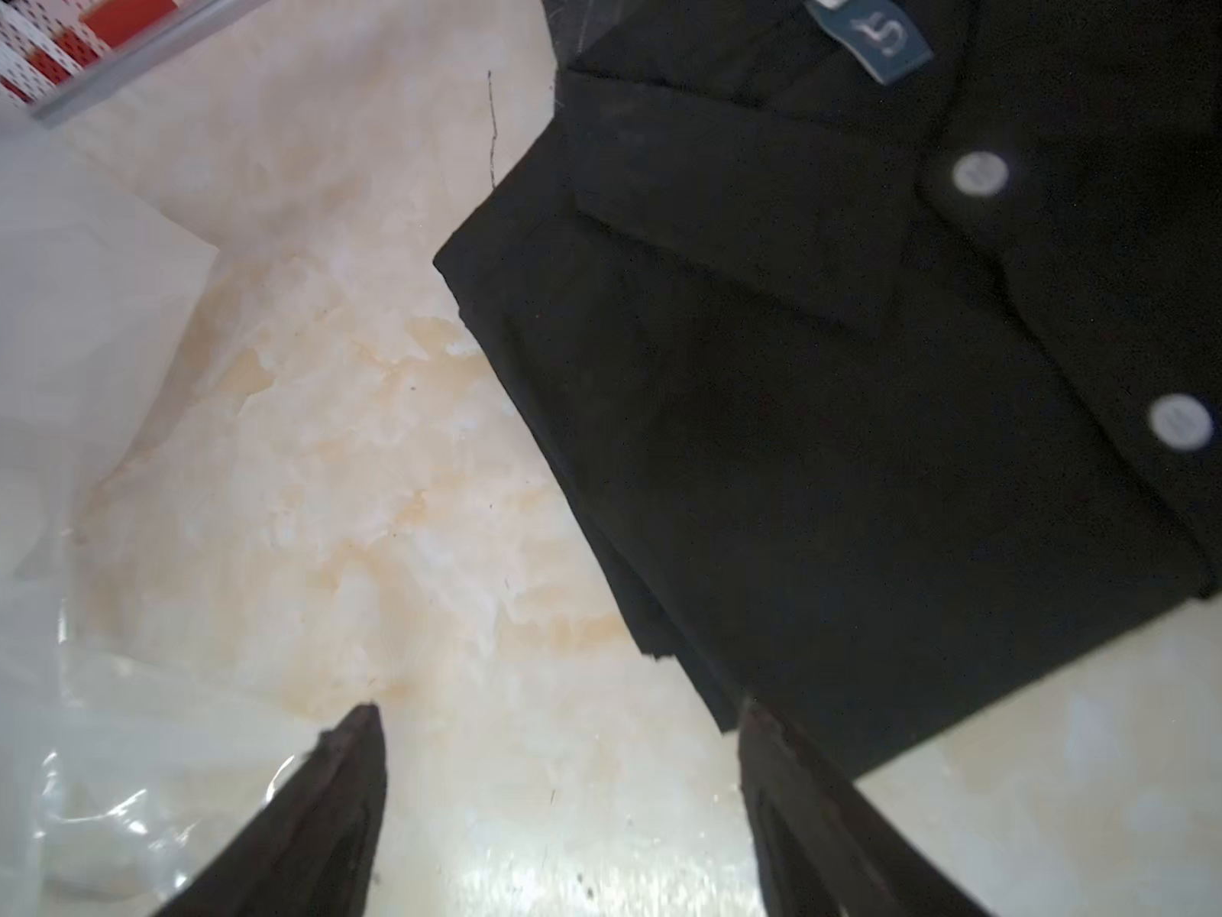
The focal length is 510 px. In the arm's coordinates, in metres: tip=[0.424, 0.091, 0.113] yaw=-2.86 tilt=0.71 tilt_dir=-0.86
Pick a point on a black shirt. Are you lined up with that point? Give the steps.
Black shirt: at (879, 335)
Where the gripper would land if lowered vertically: (646, 650)
Error right in the image ~ 0.074 m
Error up in the image ~ 0.092 m
Image right, in the arm's axes = (cos(yaw), sin(yaw)) = (cos(-2.86), sin(-2.86)) = (-0.961, -0.278)
Image up, in the arm's axes = (-sin(yaw), cos(yaw)) = (0.278, -0.961)
Move = error right * image right + error up * image up = 0.074 * (-0.961, -0.278) + 0.092 * (0.278, -0.961) = (-0.046, -0.109) m
Target = tip + move = (0.424, 0.091) + (-0.046, -0.109) = (0.378, -0.018) m
Distance to move = sqrt((-0.046)**2 + (-0.109)**2) = 0.118 m
Lined up (within 0.02 m)? 0.118 >= 0.02, so no
